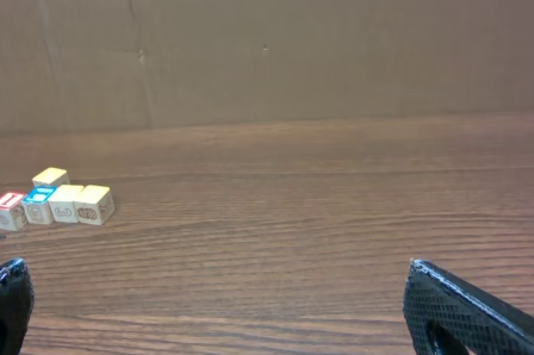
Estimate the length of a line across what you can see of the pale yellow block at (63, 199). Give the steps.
True span ≈ 3.9 cm
Endpoints: (61, 220), (66, 185)
Span in the image = √((66 - 61)² + (220 - 185)²) = 35 px
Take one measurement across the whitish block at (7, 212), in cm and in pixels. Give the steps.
True span ≈ 3.9 cm
Endpoints: (6, 193), (8, 229)
Span in the image = √((8 - 6)² + (229 - 193)²) = 36 px
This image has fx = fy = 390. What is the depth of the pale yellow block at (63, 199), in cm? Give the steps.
Distance from the camera = focal length × true span / span in the image = 390 × 3.9 / 35 = 43.5 cm
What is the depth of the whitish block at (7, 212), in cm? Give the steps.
Distance from the camera = focal length × true span / span in the image = 390 × 3.9 / 36 = 42.2 cm
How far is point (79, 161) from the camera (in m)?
0.561
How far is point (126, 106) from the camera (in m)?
0.640
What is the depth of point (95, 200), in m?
0.412
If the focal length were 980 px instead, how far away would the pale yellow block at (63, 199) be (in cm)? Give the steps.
Distance from the camera = focal length × true span / span in the image = 980 × 3.9 / 35 = 109.2 cm
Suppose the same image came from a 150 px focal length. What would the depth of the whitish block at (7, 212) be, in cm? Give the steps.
Distance from the camera = focal length × true span / span in the image = 150 × 3.9 / 36 = 16.2 cm
